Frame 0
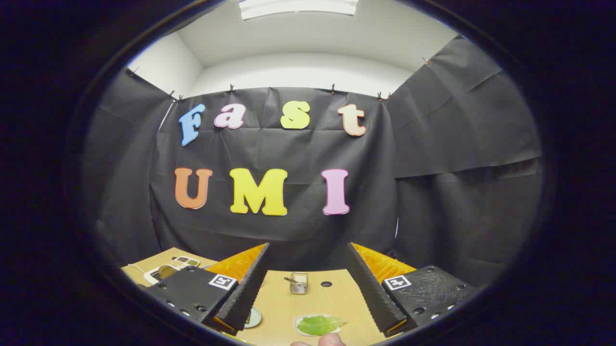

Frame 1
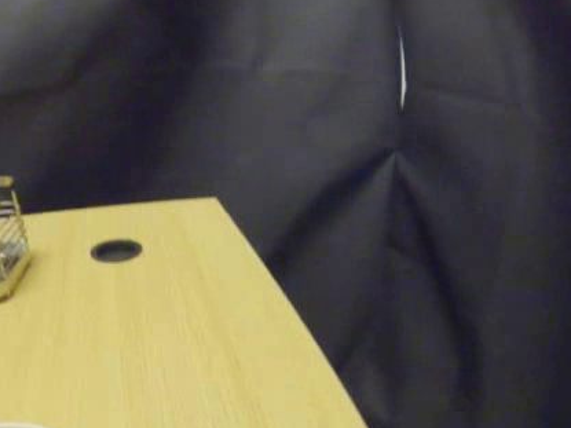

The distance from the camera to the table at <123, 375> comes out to 268 millimeters.
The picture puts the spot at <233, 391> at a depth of 269 millimeters.
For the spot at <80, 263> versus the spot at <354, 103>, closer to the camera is the spot at <80, 263>.
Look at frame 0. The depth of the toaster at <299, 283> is 499 millimeters.
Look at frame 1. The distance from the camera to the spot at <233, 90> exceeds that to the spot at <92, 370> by 463 millimeters.
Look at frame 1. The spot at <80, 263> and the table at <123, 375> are 205 millimeters apart.
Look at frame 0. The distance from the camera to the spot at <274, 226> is 853 millimeters.
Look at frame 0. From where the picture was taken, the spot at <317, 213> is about 885 millimeters away.
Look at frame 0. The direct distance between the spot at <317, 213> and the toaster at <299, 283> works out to 483 millimeters.
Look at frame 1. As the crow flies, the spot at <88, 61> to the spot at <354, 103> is 448 millimeters.
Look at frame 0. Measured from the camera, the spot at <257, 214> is 858 millimeters away.
